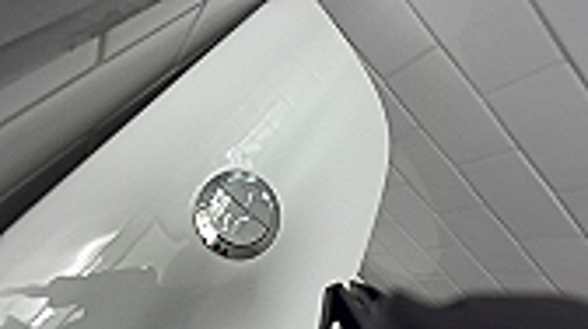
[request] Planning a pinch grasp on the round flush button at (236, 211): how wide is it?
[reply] 5.9 cm
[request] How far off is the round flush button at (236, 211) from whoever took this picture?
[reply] 21.1 cm
